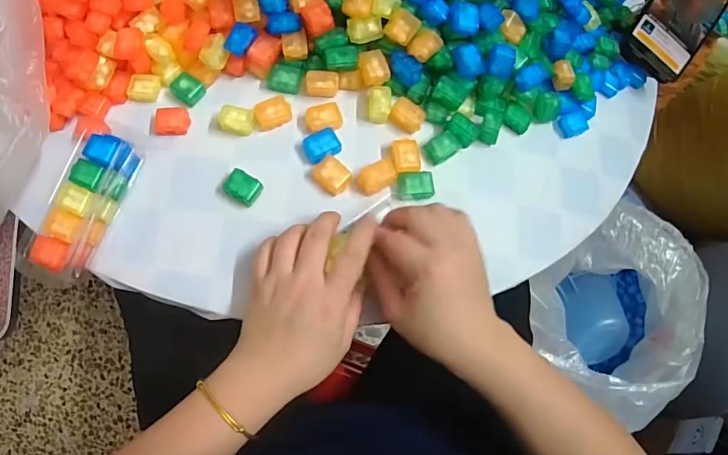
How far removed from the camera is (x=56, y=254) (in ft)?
0.968

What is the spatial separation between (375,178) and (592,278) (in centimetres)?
63.1

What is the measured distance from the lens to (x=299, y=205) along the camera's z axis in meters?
0.381

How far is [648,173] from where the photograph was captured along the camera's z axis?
1.021 metres

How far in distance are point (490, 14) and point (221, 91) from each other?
242mm

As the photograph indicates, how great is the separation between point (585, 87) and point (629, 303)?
63.7 cm

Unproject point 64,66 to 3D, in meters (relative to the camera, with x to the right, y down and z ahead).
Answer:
(-0.245, -0.148, 0.335)

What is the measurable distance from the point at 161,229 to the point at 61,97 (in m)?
0.155

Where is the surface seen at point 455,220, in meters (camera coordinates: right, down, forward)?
(0.065, -0.006, 0.335)

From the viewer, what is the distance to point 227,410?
286 mm

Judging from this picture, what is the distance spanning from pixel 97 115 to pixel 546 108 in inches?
15.66

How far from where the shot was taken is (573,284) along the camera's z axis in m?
0.806

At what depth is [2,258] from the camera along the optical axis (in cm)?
41.6

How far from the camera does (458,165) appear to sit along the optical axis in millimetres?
404

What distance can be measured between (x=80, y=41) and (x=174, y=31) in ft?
0.273

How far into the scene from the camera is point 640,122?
46.2cm

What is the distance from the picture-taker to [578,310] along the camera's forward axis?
30.19 inches

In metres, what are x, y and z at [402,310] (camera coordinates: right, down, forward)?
(0.027, 0.055, 0.322)

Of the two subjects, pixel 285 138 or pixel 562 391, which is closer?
pixel 562 391
